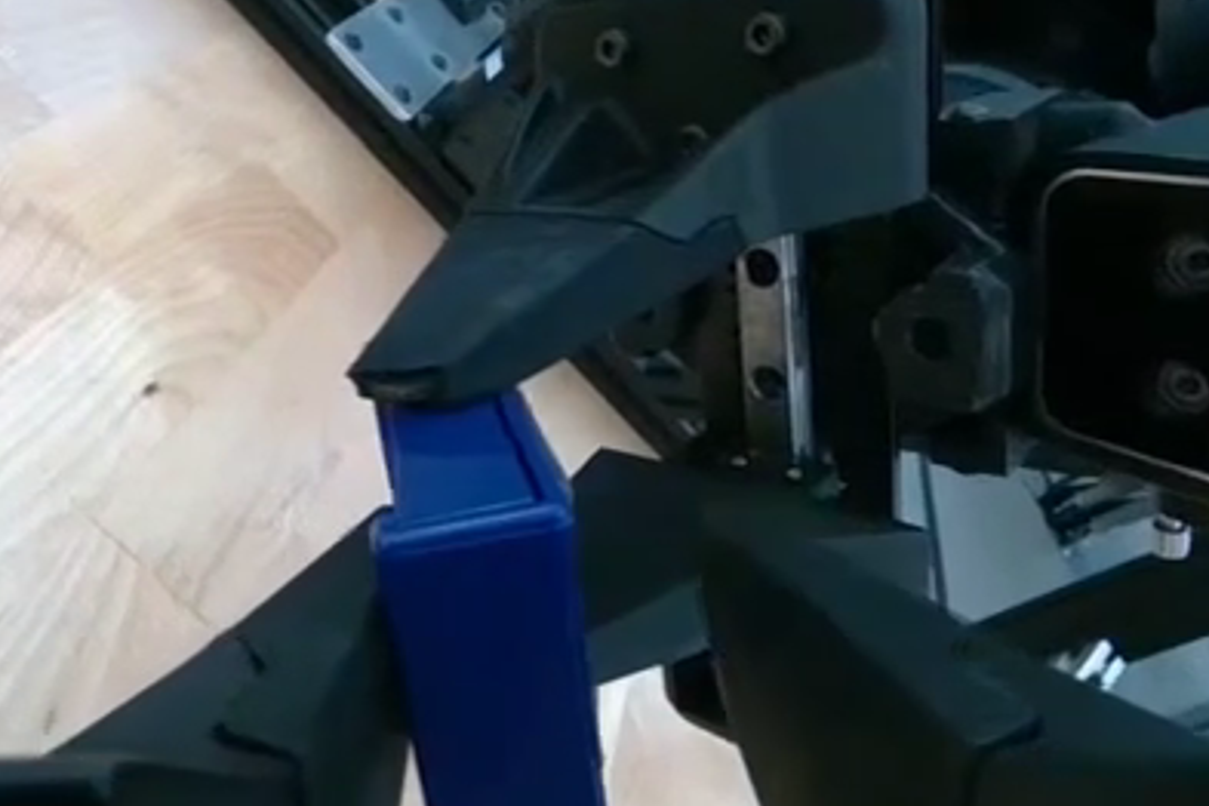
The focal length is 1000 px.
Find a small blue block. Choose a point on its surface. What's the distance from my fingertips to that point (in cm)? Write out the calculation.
Where the fingertips would meet: at (555, 538), depth: about 11.0 cm
Small blue block: at (472, 533), depth: about 8.2 cm
Forward = object depth - fingertip depth = 8.2 - 11.0 = -2.8 cm
Right of the fingertips: about -0.9 cm
Down from the fingertips: about -0.5 cm
Straight-line distance = sqrt(forward^2 + right^2 + down^2) = sqrt((-2.8)^2 + (-0.9)^2 + (-0.5)^2) = 3.0 cm
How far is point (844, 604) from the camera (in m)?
0.078
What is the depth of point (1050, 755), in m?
0.056
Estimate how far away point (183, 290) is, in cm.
31.6
